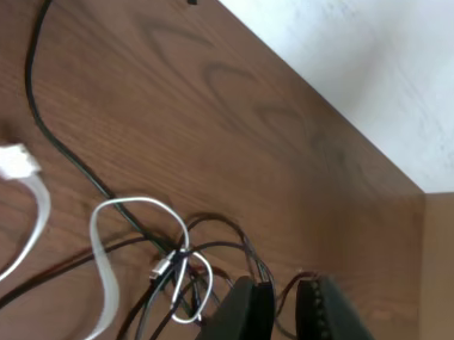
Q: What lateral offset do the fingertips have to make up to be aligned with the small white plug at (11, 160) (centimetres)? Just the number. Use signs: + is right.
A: -22.1
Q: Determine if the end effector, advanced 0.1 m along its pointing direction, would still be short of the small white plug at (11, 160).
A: Yes
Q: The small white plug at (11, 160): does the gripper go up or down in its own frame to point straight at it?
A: down
